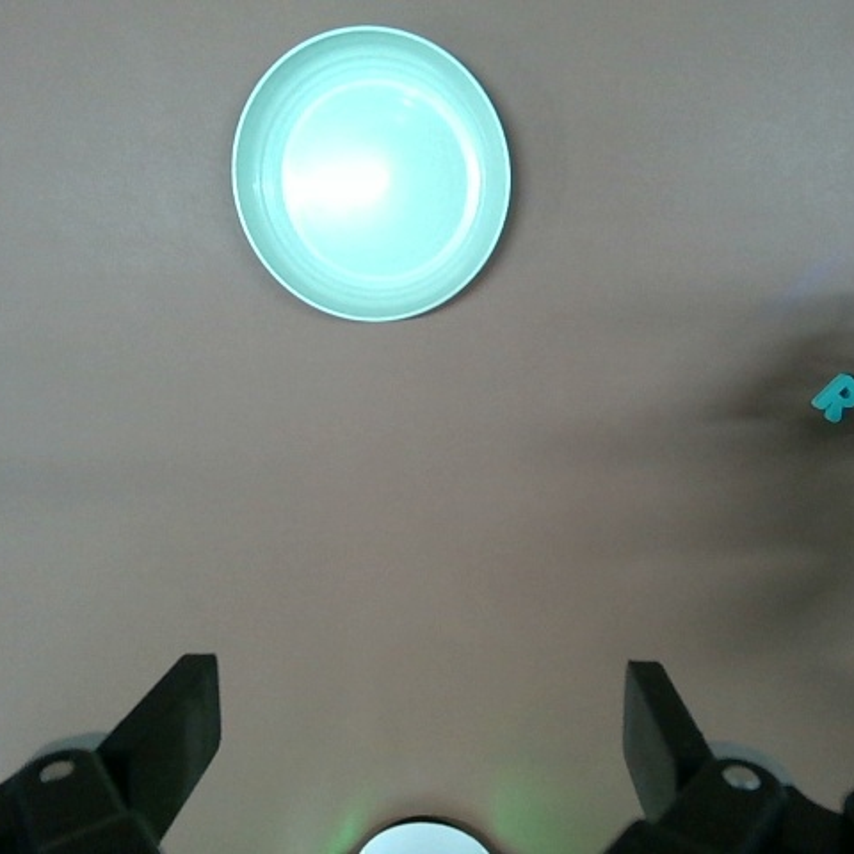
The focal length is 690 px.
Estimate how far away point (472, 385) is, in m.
0.555
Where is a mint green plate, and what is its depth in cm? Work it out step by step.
Position in the image: (372, 173)
Edge pixels: (233, 174), (509, 174)
Size in the image = 509 - 233 = 276 px
Physical size ~ 19.8 cm
Depth = focal length * physical size / size in the image = 690 * 19.8 / 276 = 49.5 cm
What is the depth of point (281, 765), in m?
0.662
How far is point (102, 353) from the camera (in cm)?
55.6
